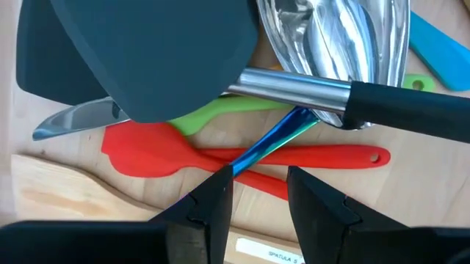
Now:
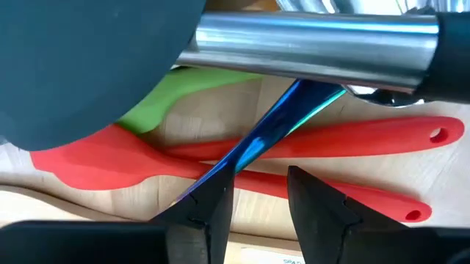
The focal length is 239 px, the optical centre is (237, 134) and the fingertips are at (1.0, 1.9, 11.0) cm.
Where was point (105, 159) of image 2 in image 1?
[154, 150]
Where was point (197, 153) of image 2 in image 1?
[218, 155]
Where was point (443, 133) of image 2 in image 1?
[379, 158]
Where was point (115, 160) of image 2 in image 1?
[161, 151]
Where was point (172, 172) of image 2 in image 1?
[198, 166]
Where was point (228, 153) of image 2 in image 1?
[239, 157]
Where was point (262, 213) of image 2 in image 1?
[257, 209]
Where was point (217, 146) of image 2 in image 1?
[233, 151]
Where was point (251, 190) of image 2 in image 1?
[253, 187]
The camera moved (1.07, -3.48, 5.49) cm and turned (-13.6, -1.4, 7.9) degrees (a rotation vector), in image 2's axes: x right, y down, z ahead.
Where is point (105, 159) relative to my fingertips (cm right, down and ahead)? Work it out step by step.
Same point in image 1: (154, 150)
Lens distortion: small
Without the rotation = (154, 150) rotated by (13.6, 1.4, -7.9) degrees = (159, 104)
Disparity in y = 104 − 159 = -55 px
Pixels from centre = 104 − 134 = -30 px
Depth = (focal length × move down − pixels from centre × move ahead) / disparity = (239 × (-3.48) − (-30) × 5.49) / (-55) = (-831.72 − (-164.7)) / (-55) = -667.02 / (-55) = 12.1 cm
Right of the camera = (x − centre x) × depth / focal length = (105 − 237) × 12.1 / 239 = -6.7 cm
Down from the camera = (y − centre y) × depth / focal length = (159 − 134) × 12.1 / 239 = 1.3 cm
From the fingertips = (right, down, depth) − fingertips = (-6.7, 1.3, 12.1) − (1.0, 1.9, 11.0) = (-7.7, -0.6, 1.1) cm
Between the fingers? no
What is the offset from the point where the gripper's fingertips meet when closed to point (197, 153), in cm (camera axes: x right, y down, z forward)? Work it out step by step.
Same point in image 1: (218, 155)
Lens distortion: small
Without the rotation = (218, 155) rotated by (13.6, 1.4, -7.9) degrees = (223, 100)
Disparity in y = 100 − 153 = -53 px
Pixels from centre = 100 − 134 = -34 px
Depth = (focal length × move down − pixels from centre × move ahead) / disparity = (239 × (-3.48) − (-34) × 5.49) / (-53) = (-831.72 − (-186.66)) / (-53) = -645.06 / (-53) = 12.2 cm
Right of the camera = (x − centre x) × depth / focal length = (197 − 237) × 12.2 / 239 = -2.0 cm
Down from the camera = (y − centre y) × depth / focal length = (153 − 134) × 12.2 / 239 = 1.0 cm
From the fingertips = (right, down, depth) − fingertips = (-2.0, 1.0, 12.2) − (1.0, 1.9, 11.0) = (-3.0, -0.9, 1.2) cm
Between the fingers? maybe
